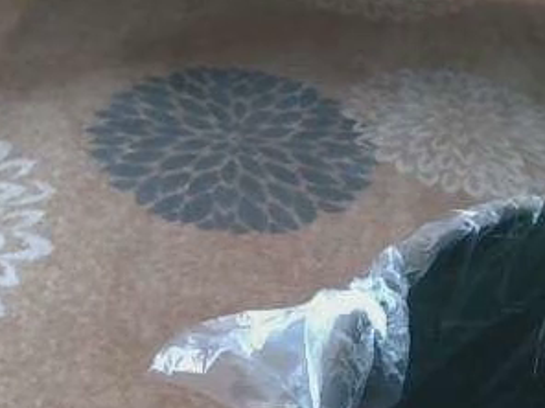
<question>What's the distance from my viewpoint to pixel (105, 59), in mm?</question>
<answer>It's about 1106 mm away.</answer>
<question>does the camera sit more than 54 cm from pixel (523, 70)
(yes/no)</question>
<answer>Yes</answer>
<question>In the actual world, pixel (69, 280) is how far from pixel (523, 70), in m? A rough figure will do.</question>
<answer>They're about 0.86 m apart.</answer>
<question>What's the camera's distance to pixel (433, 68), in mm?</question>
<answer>I'd say 1204 mm.</answer>
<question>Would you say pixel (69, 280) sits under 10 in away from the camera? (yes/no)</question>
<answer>No</answer>
